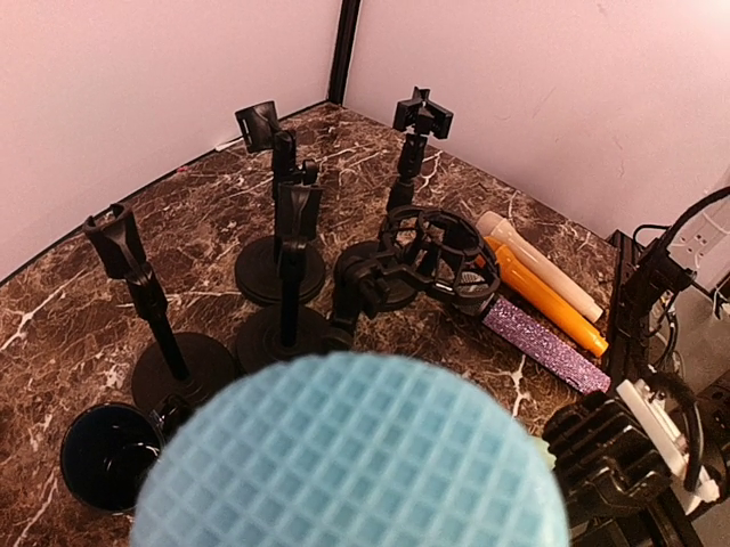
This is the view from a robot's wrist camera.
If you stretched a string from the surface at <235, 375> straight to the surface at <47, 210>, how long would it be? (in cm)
roughly 37.8 cm
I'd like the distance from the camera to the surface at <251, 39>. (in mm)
I'd estimate 596 mm.
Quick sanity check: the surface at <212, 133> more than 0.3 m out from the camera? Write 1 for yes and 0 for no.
1
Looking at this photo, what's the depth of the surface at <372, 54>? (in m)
Estimated at 0.801 m.
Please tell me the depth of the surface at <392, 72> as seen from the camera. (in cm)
The depth is 80.2 cm.
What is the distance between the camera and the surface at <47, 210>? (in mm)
I'd estimate 432 mm.
